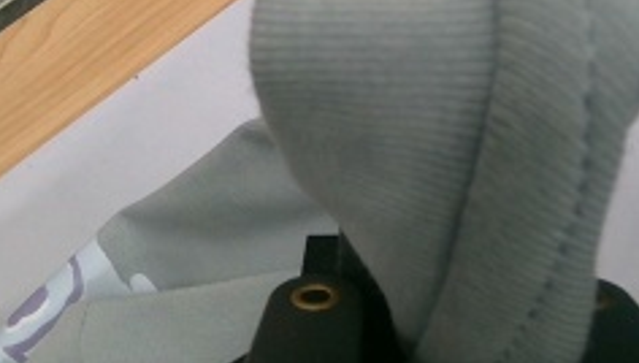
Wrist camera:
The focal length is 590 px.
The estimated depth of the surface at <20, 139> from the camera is 36.5 cm.
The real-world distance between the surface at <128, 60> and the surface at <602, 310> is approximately 35.1 cm.
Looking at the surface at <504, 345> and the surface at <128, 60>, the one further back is the surface at <128, 60>.
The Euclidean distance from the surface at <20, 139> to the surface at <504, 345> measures 36.5 cm.
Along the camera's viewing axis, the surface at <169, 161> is 33.4 cm out.
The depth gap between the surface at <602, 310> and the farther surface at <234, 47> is 27.5 cm.
